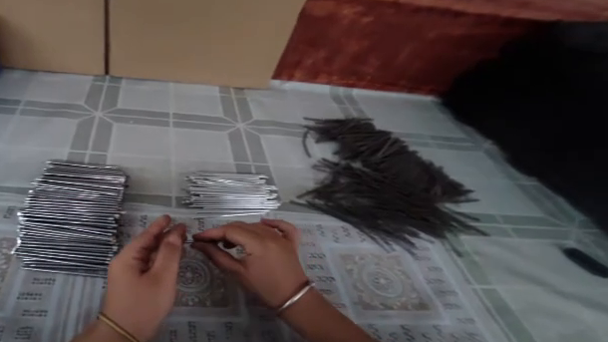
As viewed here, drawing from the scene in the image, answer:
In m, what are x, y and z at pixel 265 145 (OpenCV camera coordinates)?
(-0.068, -0.062, 0.604)

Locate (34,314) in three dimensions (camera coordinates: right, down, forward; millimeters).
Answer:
(-250, 190, 226)

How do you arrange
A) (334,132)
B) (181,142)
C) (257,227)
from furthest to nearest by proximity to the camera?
(334,132), (181,142), (257,227)

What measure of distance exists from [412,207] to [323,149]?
18.9 cm

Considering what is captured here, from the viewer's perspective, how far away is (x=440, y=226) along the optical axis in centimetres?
60.7

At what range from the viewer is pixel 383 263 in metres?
0.50

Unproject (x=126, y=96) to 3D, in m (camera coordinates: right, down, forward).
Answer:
(-0.324, -0.198, 0.550)

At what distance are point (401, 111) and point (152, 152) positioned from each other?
2.016 ft

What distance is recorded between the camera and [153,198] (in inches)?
15.82

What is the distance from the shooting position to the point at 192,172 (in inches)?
18.44

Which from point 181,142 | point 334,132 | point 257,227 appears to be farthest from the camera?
point 334,132

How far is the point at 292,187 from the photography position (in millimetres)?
536

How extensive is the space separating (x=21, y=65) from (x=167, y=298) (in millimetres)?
649

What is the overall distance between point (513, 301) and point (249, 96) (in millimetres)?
603

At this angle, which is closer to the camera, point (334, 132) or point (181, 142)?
point (181, 142)

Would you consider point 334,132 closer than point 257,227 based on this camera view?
No

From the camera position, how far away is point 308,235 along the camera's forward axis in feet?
1.57

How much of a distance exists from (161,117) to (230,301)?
0.42m

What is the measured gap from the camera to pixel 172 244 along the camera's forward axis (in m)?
0.27

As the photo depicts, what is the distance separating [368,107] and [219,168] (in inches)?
18.52

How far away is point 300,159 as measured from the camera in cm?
60.9

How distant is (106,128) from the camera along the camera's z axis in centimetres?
46.9

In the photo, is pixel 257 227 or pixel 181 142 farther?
pixel 181 142
